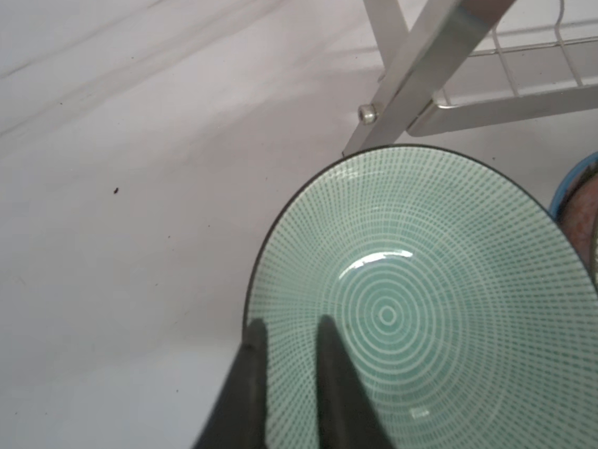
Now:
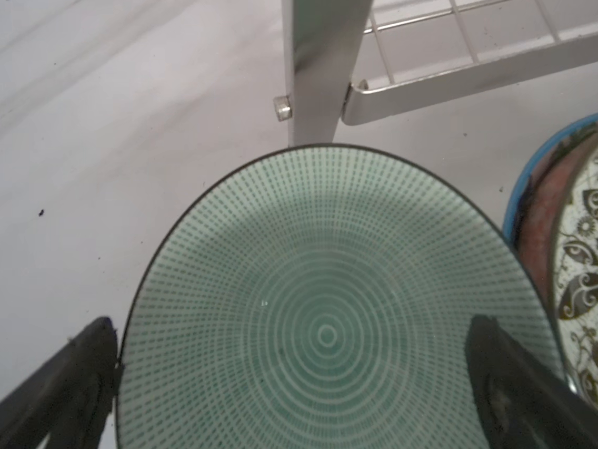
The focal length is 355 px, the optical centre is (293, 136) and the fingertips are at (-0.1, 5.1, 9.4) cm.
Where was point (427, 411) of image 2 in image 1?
[478, 380]
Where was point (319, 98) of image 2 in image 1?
[402, 109]
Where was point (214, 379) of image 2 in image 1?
[297, 343]
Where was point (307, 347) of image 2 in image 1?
[370, 324]
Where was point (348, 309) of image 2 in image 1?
[406, 293]
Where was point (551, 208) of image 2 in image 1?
[589, 215]
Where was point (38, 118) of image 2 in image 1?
[115, 104]
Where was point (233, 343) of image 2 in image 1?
[310, 314]
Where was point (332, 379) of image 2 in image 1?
[391, 353]
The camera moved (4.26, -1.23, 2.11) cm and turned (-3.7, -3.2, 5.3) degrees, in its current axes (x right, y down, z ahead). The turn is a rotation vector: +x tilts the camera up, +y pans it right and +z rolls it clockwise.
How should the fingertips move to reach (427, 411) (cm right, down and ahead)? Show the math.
Same point in image 1: (478, 380)
Lens distortion: small
With the camera's turn undone = (478, 380) rotated by (3.7, 3.2, -5.3) degrees = (517, 336)
Parallax in x = 517 - 427 = 90 px
Pixels from centre = 517 - 293 = 224 px
Depth = (focal length · move right - pixels from centre · move ahead) / parallax = (355 · 4.26 - 224 · 2.11) / 90 = (1512.3 - 472.64) / 90 = 1039.66 / 90 = 11.6 cm
Right of the camera ≈ 4.4 cm
Down from the camera ≈ 8.4 cm
Offset = (right, down, depth) - fingertips = (4.4, 8.4, 11.6) - (-0.1, 5.1, 9.4) = (4.5, 3.3, 2.2) cm
Between the fingers? no
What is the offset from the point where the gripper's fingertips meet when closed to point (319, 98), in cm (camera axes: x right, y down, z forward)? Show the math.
Same point in image 1: (402, 109)
Lens distortion: small
With the camera's turn undone = (402, 109) rotated by (3.7, 3.2, -5.3) degrees = (421, 74)
Parallax in x = 421 - 319 = 102 px
Pixels from centre = 421 - 293 = 128 px
Depth = (focal length · move right - pixels from centre · move ahead) / parallax = (355 · 4.26 - 128 · 2.11) / 102 = (1512.3 - 270.08) / 102 = 1242.22 / 102 = 12.2 cm
Right of the camera = (x - centre x) · depth / focal length = (319 - 293) · 12.2 / 355 = 0.9 cm
Down from the camera = (y - centre y) · depth / focal length = (98 - 136) · 12.2 / 355 = -1.3 cm
Offset = (right, down, depth) - fingertips = (0.9, -1.3, 12.2) - (-0.1, 5.1, 9.4) = (1.0, -6.4, 2.8) cm
Between the fingers? no
